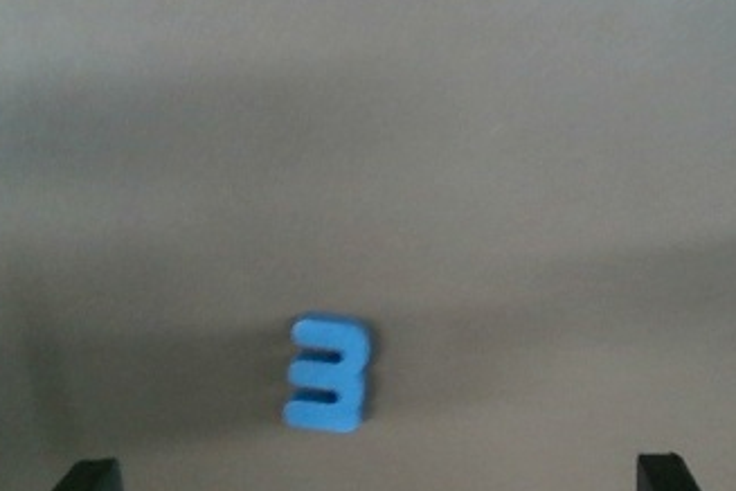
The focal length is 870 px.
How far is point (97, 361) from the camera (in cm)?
27.8
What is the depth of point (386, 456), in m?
0.28
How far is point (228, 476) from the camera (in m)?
0.28
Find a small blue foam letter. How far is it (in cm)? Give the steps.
Location: (327, 375)
Edge pixels: (322, 428), (334, 316)
Apparent size = √((334 − 322)² + (428 − 316)²) = 113 px
Real size ≈ 3.7 cm
Depth = focal length × real size / apparent size = 870 × 3.7 / 113 = 28.5 cm
